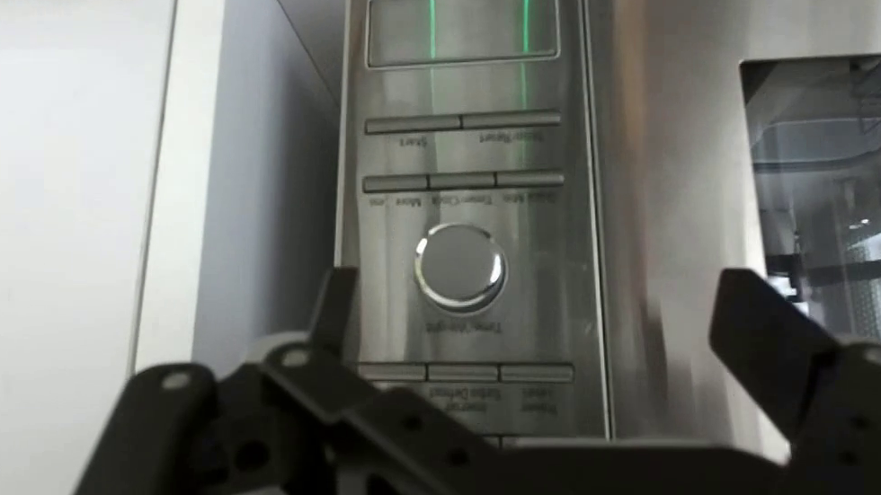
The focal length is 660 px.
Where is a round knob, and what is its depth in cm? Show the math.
Pixel: (461, 267)
Edges: (414, 268), (506, 268)
Size in pixels = 506 - 414 = 92 px
Real size ≈ 2.8 cm
Distance from the camera = focal length * real size / size in pixels = 660 * 2.8 / 92 = 20.1 cm
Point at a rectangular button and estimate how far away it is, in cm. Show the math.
Pixel: (393, 181)
Edges: (363, 184), (427, 182)
Size in pixels = sqrt((427 - 363)^2 + (184 - 182)^2) = 64 px
Real size ≈ 2.2 cm
Distance from the camera = focal length * real size / size in pixels = 660 * 2.2 / 64 = 22.7 cm
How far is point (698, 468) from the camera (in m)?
0.091
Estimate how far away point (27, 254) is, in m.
0.224
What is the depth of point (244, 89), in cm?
25.4
